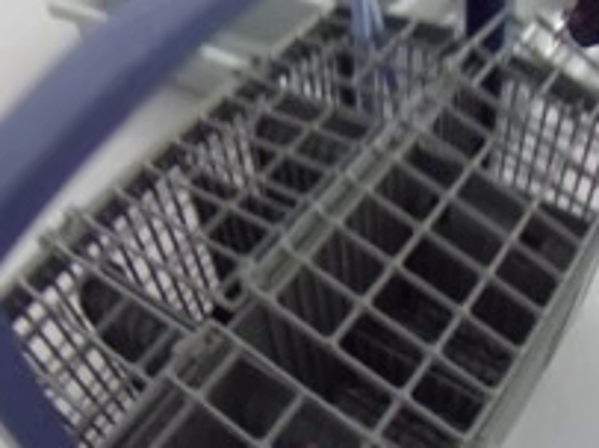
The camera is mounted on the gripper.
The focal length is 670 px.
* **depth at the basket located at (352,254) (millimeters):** 195
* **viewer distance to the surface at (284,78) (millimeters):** 238
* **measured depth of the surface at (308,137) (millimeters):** 221
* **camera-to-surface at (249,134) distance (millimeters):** 224
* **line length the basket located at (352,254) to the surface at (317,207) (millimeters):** 17
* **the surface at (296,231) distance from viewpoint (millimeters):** 189
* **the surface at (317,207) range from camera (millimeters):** 194
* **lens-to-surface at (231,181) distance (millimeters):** 221
